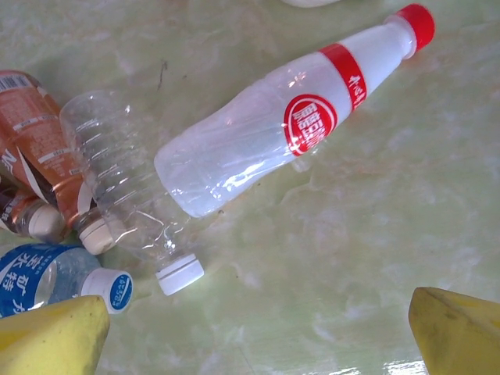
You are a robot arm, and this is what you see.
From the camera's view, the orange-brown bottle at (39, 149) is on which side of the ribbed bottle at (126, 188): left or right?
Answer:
left
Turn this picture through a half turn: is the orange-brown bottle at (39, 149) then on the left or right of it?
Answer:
right
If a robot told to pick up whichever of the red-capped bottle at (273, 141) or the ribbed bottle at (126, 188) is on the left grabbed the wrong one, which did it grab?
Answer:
the red-capped bottle
